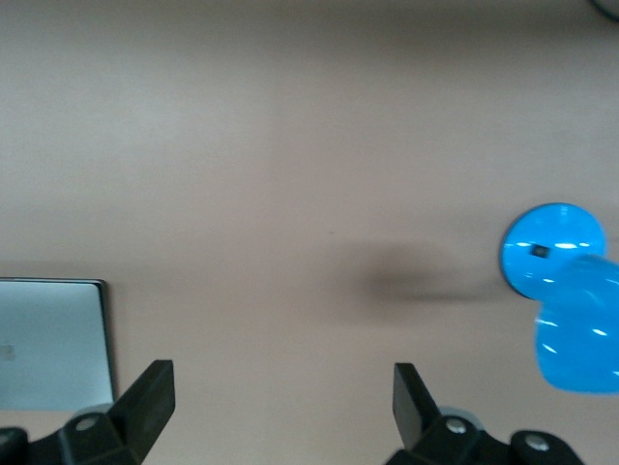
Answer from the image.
Tell me how far into the scene the point located at (52, 338) sits, measured from the camera. (Unit: millimetres)

550 millimetres.

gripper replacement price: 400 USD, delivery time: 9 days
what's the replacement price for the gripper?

400 USD

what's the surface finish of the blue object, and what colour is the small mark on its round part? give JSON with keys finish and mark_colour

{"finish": "glossy", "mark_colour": "black"}

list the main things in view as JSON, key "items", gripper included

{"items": ["flat silver-grey panel with dark edge", "glossy blue rounded object", "black gripper fingers", "pale surface"]}

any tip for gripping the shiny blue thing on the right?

grip gently, surface looks slick

Where along the depth axis is the surface at (379, 85), counting from the camera? (Unit: millimetres)

489 millimetres.

Compute the norm of the vector from the point located at (52, 338) to the surface at (497, 46). (Unit: millimetres)

743 millimetres.

the depth at the surface at (497, 46)? (Unit: millimetres)

478 millimetres.

